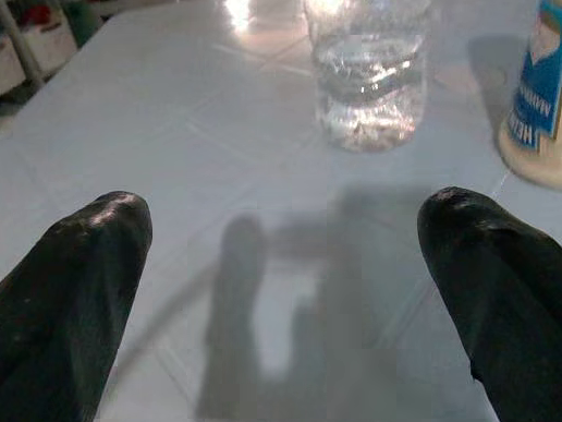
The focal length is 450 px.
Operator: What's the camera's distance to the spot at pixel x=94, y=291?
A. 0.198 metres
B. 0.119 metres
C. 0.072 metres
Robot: C
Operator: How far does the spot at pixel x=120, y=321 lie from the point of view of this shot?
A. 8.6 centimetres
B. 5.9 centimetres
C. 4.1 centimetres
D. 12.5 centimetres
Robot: A
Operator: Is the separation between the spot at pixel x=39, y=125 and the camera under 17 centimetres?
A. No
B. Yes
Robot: A
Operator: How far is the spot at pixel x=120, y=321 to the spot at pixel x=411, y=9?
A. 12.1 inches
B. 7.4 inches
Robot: B
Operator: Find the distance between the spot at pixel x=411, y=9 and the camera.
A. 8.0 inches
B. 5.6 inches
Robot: A
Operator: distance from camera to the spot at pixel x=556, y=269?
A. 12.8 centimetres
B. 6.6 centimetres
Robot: B
